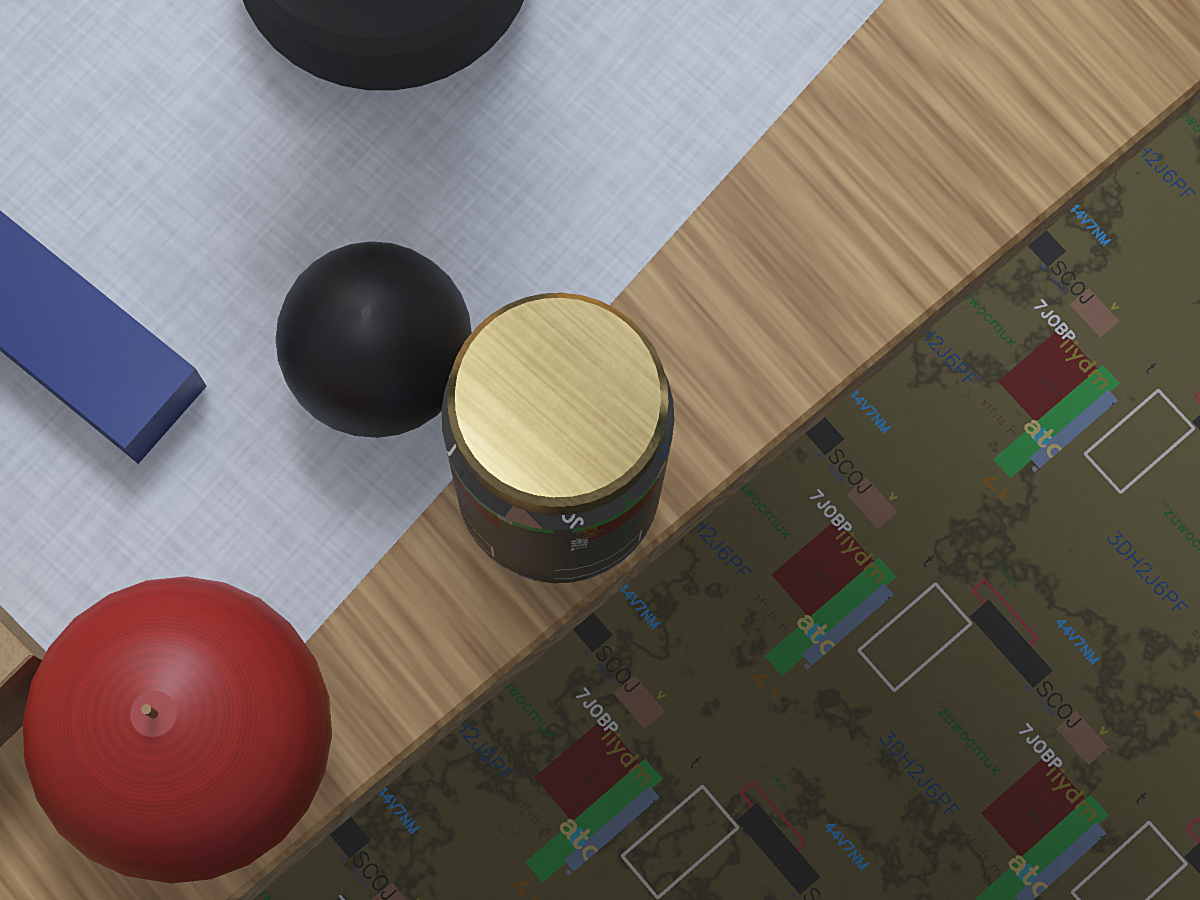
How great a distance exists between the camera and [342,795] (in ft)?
2.08

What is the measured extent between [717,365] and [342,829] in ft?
2.89

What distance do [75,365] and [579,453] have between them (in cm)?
17.7

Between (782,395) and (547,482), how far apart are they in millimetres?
139

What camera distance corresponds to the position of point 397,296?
2.007 feet

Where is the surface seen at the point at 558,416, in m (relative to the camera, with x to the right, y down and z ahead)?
(-0.010, -0.008, 0.550)

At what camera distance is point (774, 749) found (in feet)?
4.89

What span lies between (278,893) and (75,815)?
3.015 feet

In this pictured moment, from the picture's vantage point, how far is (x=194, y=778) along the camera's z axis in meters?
0.56

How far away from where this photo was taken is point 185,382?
2.107ft

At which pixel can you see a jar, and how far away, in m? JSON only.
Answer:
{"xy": [558, 436], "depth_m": 0.549}

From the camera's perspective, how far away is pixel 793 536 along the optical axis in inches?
60.02

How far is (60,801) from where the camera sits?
572mm

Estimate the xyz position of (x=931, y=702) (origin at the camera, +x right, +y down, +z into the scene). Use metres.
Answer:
(0.226, 0.172, 1.500)

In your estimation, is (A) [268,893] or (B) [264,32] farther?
(A) [268,893]

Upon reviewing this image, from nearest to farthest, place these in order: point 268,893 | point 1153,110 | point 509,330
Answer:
point 509,330
point 1153,110
point 268,893

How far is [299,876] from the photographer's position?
146.7 centimetres

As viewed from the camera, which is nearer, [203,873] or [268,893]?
[203,873]
